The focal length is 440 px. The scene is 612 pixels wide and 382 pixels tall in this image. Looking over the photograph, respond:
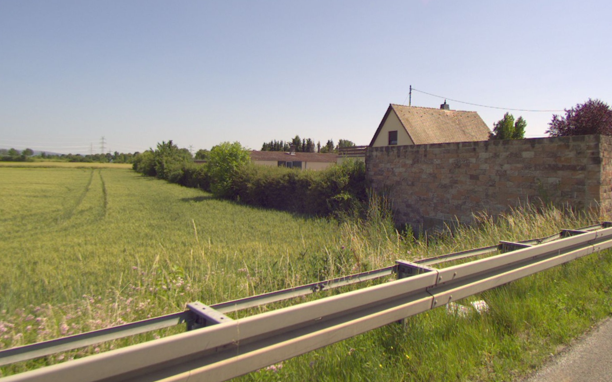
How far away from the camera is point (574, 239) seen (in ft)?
18.0

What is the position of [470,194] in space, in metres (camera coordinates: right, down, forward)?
(4.86, 0.09, 13.09)

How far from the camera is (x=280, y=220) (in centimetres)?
1704

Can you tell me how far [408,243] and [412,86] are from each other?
3067 centimetres

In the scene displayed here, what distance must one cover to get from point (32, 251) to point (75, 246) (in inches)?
39.0

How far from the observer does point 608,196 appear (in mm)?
9948

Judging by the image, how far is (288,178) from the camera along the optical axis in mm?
22338

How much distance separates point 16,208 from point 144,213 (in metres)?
6.80

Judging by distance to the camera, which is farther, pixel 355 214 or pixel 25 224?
pixel 25 224

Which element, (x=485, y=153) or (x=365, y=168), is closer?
(x=485, y=153)

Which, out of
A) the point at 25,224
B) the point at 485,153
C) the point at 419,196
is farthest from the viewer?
the point at 25,224

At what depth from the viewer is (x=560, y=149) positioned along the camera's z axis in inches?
413

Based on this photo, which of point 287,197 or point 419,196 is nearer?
point 419,196

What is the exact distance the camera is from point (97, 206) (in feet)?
82.6

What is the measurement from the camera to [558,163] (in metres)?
10.6

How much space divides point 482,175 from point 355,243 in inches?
168

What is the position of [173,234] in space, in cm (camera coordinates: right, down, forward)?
(-412, 128, 1342)

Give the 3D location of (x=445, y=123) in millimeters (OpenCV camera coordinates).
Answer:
(12923, -6038, 40440)

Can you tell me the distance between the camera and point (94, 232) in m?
14.1

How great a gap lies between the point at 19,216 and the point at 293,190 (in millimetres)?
12959

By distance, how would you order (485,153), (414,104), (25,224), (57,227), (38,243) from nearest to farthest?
(38,243), (485,153), (57,227), (25,224), (414,104)

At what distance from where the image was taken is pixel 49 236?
43.5 ft

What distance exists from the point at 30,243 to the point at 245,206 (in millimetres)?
12689
